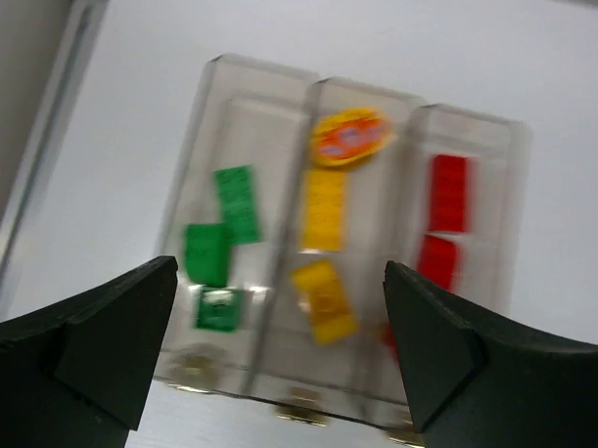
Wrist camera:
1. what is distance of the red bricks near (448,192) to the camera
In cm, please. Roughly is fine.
32 cm, roughly.
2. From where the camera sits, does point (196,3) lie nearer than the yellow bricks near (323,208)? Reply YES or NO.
NO
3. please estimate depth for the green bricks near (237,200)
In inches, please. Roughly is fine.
About 12 in.
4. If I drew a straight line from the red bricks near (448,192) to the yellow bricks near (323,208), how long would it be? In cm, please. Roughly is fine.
It comes to 11 cm.
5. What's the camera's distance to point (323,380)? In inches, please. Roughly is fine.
12 in, roughly.
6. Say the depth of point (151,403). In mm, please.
The depth is 296 mm.
